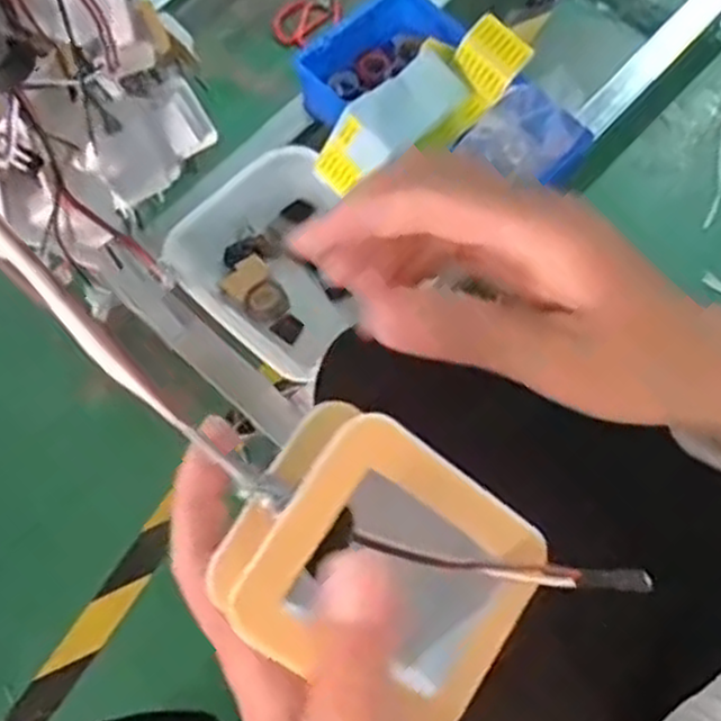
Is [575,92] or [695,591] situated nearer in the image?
[695,591]

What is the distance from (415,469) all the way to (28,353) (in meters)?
1.07

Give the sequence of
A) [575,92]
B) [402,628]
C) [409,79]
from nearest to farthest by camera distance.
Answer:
1. [402,628]
2. [409,79]
3. [575,92]

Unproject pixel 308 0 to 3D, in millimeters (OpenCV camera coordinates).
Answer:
(-81, -566, 1342)

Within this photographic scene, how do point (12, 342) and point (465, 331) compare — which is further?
point (12, 342)

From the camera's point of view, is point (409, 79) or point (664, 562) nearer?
point (664, 562)

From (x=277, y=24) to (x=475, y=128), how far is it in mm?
495

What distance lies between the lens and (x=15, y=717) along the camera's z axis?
1.03 m

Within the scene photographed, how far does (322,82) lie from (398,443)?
3.173 ft

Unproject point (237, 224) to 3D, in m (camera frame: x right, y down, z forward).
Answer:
(-0.163, -0.181, 1.142)

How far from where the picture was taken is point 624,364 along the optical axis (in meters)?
0.26

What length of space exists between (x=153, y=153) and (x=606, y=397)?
448 mm

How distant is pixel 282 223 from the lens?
1.18 metres

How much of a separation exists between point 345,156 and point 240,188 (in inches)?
6.77

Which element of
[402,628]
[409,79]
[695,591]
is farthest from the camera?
[409,79]

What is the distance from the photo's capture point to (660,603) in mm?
392

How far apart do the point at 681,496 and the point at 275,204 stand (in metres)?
0.87

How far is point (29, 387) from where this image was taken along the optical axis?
1184 millimetres

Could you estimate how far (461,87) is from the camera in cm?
110.6

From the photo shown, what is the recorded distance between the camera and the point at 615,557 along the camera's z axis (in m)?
0.40

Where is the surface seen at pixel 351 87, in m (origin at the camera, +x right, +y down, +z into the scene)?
(-0.012, -0.369, 1.152)

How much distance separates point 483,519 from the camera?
0.24 meters

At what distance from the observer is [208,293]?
1120 millimetres
